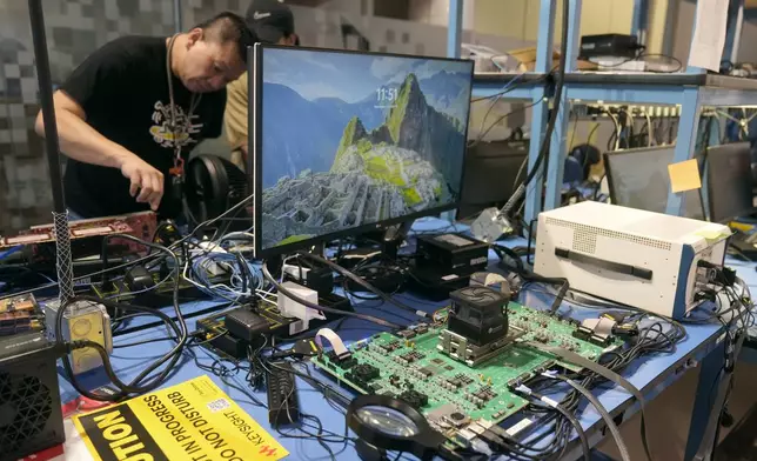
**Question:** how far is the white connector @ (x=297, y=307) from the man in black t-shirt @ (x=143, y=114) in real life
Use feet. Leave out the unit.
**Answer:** 3.9

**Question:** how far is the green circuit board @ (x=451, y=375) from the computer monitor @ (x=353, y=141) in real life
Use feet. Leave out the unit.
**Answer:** 2.0

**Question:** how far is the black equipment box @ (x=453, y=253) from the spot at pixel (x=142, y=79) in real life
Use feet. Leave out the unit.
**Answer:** 4.0

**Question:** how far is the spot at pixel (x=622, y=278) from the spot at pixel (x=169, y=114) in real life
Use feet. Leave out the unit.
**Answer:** 5.1

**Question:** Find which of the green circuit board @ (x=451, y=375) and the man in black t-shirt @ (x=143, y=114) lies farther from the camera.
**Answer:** man in black t-shirt

